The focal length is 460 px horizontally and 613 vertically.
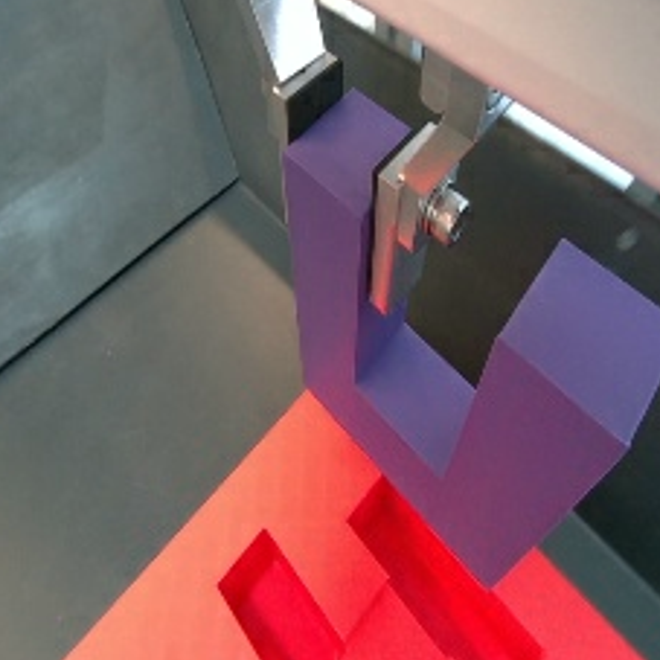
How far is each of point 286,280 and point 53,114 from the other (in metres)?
0.228

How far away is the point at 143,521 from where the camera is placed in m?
0.309

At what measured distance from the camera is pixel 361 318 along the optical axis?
0.148 meters

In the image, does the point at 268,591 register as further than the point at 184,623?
Yes

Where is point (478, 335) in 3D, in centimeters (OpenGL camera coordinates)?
(10.4, -0.3, -31.9)

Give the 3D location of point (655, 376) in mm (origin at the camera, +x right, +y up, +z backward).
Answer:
(70, -7, -96)

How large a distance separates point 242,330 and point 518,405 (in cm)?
29.6

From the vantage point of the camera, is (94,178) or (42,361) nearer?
(42,361)

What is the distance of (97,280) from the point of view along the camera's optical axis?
1.318ft

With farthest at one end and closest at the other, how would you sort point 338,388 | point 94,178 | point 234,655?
point 94,178, point 234,655, point 338,388

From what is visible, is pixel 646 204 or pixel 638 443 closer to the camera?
pixel 646 204

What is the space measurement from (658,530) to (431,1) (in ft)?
0.956

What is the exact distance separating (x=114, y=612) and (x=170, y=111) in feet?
1.110

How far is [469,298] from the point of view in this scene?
0.315m

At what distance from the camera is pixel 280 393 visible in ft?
1.154

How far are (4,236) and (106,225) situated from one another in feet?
0.255

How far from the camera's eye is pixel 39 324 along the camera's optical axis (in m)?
0.381

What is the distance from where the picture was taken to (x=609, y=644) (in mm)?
219

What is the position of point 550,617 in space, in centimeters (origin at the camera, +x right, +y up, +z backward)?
(11.1, -10.9, -22.6)

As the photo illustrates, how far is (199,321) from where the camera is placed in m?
0.387

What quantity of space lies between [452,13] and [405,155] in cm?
4.5

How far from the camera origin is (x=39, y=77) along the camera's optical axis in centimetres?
38.6

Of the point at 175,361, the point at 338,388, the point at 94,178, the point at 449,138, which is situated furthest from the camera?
the point at 94,178
